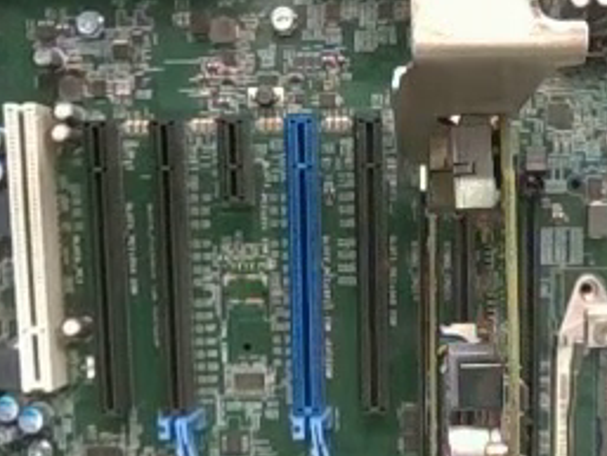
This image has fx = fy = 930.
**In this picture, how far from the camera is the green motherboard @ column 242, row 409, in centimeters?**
I'd say 29.4 centimeters.

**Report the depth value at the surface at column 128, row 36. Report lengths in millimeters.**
Estimated at 299 millimeters.

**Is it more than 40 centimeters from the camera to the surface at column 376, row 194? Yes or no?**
No

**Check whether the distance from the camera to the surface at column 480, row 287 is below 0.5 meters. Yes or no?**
Yes

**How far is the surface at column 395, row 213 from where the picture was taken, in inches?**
It's 11.4 inches away.

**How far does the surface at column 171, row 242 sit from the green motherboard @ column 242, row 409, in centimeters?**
About 5.7 centimeters apart.

